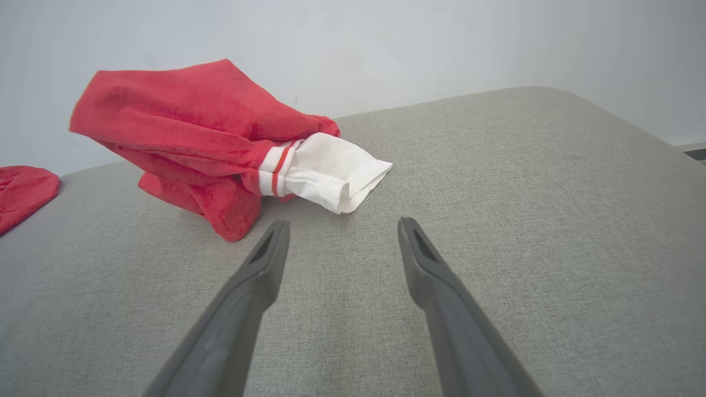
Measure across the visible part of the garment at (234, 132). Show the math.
Actual span ≈ 12.7 cm
Opposite edges: (188, 210), (262, 88)
Apparent span = √((262 - 188)² + (210 - 88)²) = 143 px
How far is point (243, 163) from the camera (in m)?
0.19
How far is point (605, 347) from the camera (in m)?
0.15
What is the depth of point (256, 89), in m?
0.24
